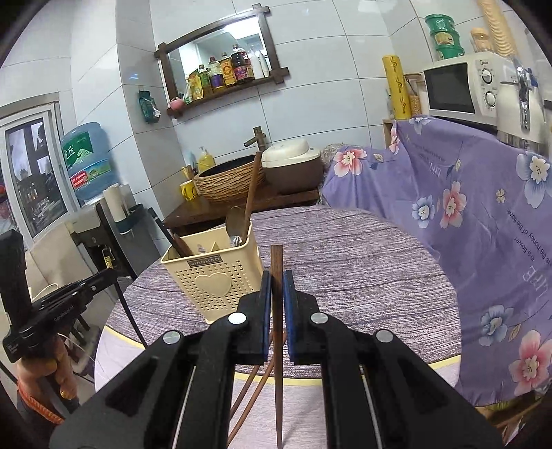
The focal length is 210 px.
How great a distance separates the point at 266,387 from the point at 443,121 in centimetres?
92.0

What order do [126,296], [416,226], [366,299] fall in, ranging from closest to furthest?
[366,299], [126,296], [416,226]

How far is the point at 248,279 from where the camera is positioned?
0.29 metres

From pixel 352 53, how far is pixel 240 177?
0.98 metres

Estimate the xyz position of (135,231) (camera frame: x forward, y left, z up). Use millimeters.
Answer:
(953, 753, -47)

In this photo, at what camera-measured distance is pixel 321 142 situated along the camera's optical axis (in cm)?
116.2

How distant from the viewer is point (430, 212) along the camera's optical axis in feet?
2.22

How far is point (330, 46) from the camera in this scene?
34.25 inches

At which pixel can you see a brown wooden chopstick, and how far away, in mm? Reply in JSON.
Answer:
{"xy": [276, 263], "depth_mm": 128}

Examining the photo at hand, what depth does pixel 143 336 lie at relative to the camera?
0.33 meters

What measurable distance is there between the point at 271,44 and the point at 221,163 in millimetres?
776

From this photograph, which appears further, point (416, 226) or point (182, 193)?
point (182, 193)

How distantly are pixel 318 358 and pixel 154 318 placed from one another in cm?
45.3

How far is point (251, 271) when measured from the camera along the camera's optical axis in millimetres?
284

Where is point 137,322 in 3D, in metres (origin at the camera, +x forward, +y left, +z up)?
(0.371, 0.320, -0.228)

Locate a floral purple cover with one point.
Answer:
(466, 207)

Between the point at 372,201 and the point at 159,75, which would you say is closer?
the point at 372,201

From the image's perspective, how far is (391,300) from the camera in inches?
11.21

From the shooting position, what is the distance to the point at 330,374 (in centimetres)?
4.7
